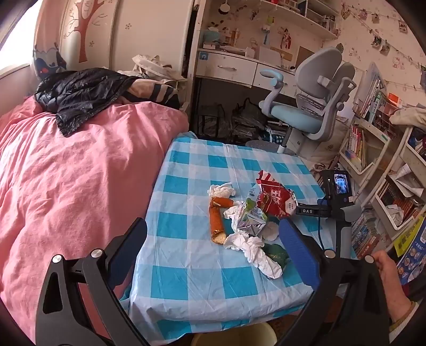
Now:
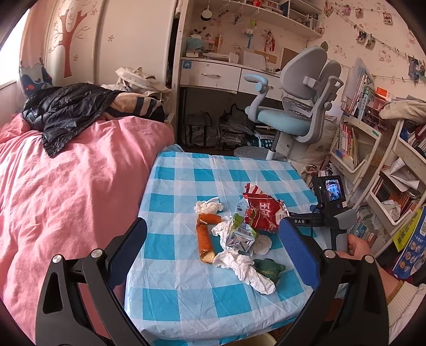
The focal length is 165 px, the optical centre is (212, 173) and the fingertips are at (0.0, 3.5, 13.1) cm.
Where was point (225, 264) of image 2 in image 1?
[236, 245]
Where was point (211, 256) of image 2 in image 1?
[222, 238]
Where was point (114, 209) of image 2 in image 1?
[129, 187]
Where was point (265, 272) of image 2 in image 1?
[273, 256]
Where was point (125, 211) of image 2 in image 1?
[140, 190]
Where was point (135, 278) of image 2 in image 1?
[145, 256]
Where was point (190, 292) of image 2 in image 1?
[200, 272]
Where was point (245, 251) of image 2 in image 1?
[255, 234]
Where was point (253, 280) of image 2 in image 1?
[261, 262]
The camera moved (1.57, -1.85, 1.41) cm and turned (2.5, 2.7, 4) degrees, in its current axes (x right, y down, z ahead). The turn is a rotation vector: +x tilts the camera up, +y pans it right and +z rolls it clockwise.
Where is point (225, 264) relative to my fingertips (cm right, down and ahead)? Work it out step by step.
In image 1: (236, 245)
Lens distortion: too large to triangulate
Estimated depth ≈ 25.1 cm
Right of the camera ≈ 2.3 cm
Down from the camera ≈ 15.6 cm
From the fingertips = (right, down, depth) − fingertips = (2.3, 15.6, 25.1) − (0.0, 3.5, 13.1) = (2.3, 12.1, 12.0) cm
If I closed now, would that point be between the fingertips? no
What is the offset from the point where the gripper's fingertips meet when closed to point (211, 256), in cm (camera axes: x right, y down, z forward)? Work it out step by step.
In image 1: (222, 238)
Lens distortion: too large to triangulate
Estimated depth ≈ 26.0 cm
Right of the camera ≈ -0.1 cm
Down from the camera ≈ 14.6 cm
From the fingertips = (right, down, depth) − fingertips = (-0.1, 14.6, 26.0) − (0.0, 3.5, 13.1) = (-0.1, 11.1, 12.9) cm
If I closed now, would that point be between the fingertips? no
